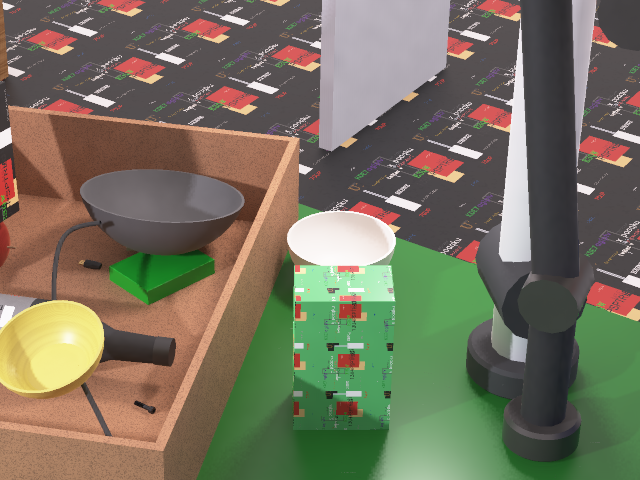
The estimated depth of the box @ 342,347 from the camera is 173 cm.
Measured from the camera, the bowl @ 341,240 is 206 cm away.
Looking through the camera, the spot at 68,361 is about 172 cm away.
The estimated distance from the box @ 342,347 to the spot at 318,248 is 33 cm.
The spot at 269,448 has a depth from the camera of 176 cm.
The range from the camera to the spot at 318,248 is 205 cm.
Measured from the camera, the spot at 96,330 is 171 cm away.
